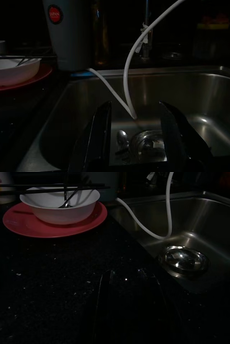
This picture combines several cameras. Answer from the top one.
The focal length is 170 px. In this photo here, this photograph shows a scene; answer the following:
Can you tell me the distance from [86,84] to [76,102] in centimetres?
6.2

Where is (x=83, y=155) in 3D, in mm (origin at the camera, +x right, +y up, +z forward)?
(-13, -28, 69)

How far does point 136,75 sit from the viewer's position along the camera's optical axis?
1.821 feet

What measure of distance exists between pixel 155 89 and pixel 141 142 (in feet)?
0.599

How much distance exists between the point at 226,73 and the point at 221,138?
0.681 feet

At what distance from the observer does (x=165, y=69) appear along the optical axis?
0.571 meters

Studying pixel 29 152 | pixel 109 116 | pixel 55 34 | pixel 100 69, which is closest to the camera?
pixel 109 116

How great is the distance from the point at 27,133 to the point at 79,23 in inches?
12.73

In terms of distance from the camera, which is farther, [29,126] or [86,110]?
[86,110]

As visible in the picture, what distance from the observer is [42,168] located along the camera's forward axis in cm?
23.2

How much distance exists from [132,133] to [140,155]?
0.112 m

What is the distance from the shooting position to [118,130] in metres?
0.577

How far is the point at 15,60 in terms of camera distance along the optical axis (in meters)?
0.465

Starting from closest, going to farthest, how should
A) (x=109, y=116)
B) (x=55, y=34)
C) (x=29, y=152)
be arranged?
(x=109, y=116), (x=29, y=152), (x=55, y=34)

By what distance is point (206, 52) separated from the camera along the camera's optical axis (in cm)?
58.2

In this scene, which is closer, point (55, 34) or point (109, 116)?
point (109, 116)

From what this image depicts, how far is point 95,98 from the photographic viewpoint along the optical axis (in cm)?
55.0

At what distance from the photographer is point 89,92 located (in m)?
0.540

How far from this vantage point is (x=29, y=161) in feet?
0.783

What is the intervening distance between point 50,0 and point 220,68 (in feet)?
1.865

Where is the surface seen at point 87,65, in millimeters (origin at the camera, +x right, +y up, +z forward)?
(-87, 67, 539)

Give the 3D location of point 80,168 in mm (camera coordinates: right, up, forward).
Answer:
(-13, -31, 64)

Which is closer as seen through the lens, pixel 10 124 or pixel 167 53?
pixel 10 124
